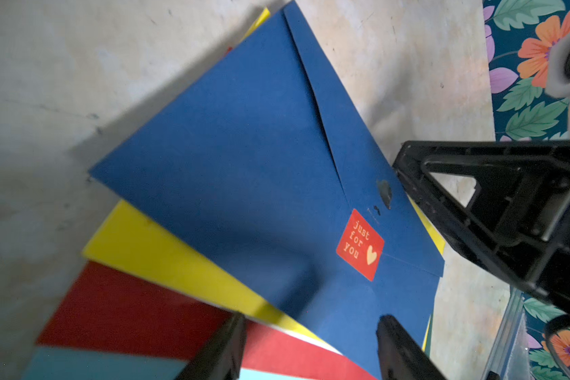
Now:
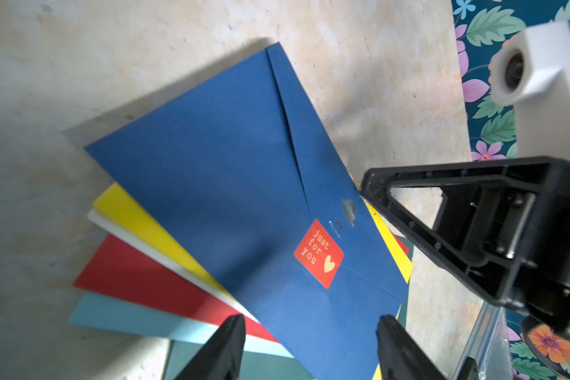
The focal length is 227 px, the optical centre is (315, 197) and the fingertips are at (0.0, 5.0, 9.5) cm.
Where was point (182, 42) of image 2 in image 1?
[167, 14]
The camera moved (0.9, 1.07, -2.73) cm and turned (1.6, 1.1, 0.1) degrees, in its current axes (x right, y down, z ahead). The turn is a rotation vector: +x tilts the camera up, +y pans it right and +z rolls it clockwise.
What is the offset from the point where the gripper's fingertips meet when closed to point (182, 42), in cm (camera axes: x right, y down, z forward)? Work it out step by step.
In image 1: (167, 14)
Lens distortion: small
With the camera's turn undone = (167, 14) rotated by (-1.6, -1.1, -0.1) degrees = (164, 22)
Disparity in y = 22 - 42 = -20 px
Pixels from centre = 22 - 197 = -175 px
Depth = (focal length * move down - pixels from centre * move ahead) / disparity = (227 * 1.07 - (-175) * (-2.73)) / (-20) = (242.89 - 477.75) / (-20) = -234.86 / (-20) = 11.7 cm
Right of the camera ~ -6.8 cm
Down from the camera ~ -7.5 cm
From the fingertips = (right, down, depth) - fingertips = (-6.8, -7.5, 11.7) - (0.0, 5.0, 9.5) = (-6.8, -12.5, 2.2) cm
Between the fingers? no
